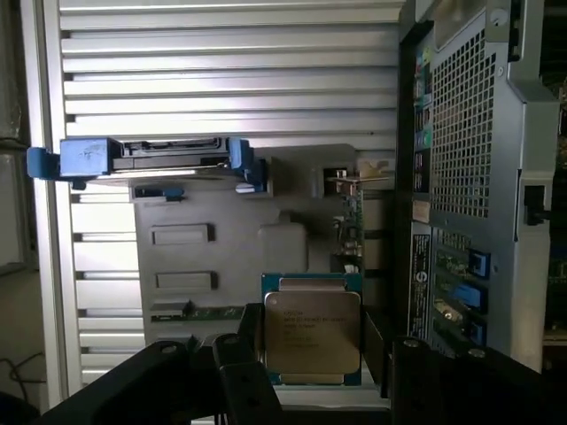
(1) Say the depth of pixel (x=19, y=150).
Solution: 58.8 centimetres
(2) Work out which of pixel (x=408, y=289) and pixel (x=447, y=219) is closer to the camera.
Solution: pixel (x=447, y=219)
(3) i need the depth for pixel (x=378, y=339)
Solution: 11.4 centimetres
(4) how far away is the fixture at (x=231, y=240) from the camera in this shot
Solution: 34.1 centimetres
